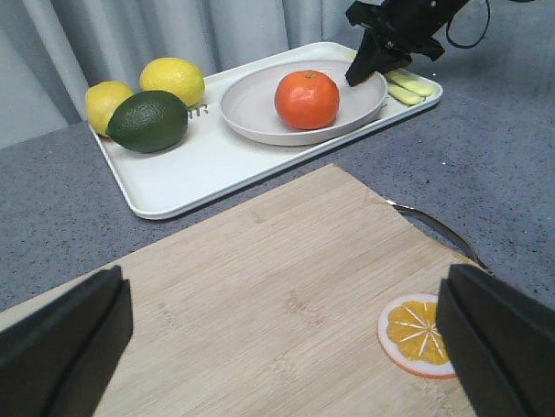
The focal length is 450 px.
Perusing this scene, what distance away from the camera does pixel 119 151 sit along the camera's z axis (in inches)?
20.52

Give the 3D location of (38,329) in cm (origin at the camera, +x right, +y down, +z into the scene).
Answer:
(-3.7, 1.9, 7.1)

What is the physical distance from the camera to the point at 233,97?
569 millimetres

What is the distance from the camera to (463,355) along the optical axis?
91 millimetres

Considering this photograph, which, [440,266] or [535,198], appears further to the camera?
[535,198]

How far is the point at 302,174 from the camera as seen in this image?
0.443m

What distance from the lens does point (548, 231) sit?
1.115 feet

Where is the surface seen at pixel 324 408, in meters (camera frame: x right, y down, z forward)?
(0.026, 0.109, 0.251)

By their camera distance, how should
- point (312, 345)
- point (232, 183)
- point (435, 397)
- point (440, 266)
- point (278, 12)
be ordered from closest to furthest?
point (435, 397) < point (312, 345) < point (440, 266) < point (232, 183) < point (278, 12)

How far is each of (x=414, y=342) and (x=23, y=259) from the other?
329 millimetres

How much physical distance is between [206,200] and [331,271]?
15.0 cm

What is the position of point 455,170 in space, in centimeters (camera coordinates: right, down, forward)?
(16.4, -3.5, 41.2)

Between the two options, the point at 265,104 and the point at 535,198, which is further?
the point at 265,104

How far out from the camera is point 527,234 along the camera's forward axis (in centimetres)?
34.1

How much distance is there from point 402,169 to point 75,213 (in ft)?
1.045

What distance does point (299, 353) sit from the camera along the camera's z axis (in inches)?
10.97

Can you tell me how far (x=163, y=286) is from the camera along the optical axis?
0.334 m

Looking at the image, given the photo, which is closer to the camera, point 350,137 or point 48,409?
point 48,409

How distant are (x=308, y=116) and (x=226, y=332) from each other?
0.822ft

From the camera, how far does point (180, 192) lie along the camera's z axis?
17.39 inches

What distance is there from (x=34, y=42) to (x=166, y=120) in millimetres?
220

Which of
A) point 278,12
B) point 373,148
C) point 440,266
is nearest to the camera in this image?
point 440,266

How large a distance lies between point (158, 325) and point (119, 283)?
0.732 ft
